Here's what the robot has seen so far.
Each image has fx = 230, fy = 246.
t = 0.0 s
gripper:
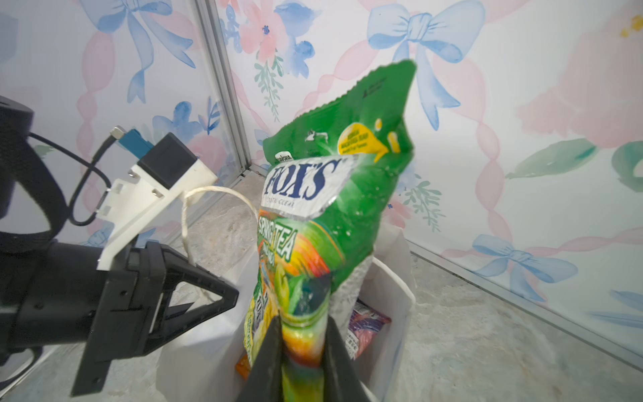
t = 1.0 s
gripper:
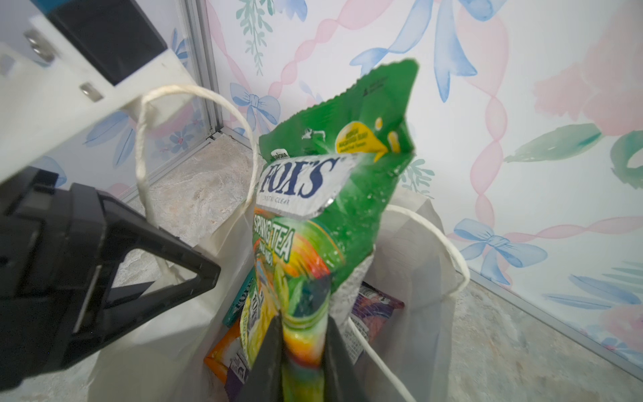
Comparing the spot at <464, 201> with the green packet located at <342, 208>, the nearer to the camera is the green packet located at <342, 208>.
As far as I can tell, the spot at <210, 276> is 6.0 inches from the camera.
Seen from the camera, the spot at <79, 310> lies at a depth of 3.6 inches.
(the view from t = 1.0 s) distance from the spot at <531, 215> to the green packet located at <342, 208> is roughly 18.5 inches
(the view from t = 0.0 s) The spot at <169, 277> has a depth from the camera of 6.6 inches.
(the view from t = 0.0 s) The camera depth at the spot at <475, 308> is 17.0 inches.
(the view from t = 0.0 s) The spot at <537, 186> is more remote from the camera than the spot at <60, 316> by 8.1 inches.
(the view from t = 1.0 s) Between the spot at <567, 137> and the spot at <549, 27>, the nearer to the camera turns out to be the spot at <549, 27>.
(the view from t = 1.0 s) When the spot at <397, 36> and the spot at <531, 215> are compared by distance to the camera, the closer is the spot at <397, 36>.
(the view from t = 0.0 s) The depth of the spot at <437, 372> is 14.6 inches.
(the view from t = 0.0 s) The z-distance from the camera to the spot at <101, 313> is 5.0 inches.
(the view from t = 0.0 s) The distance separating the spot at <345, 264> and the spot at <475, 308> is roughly 20.0 inches.
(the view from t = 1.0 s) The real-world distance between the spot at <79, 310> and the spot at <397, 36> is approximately 16.2 inches.
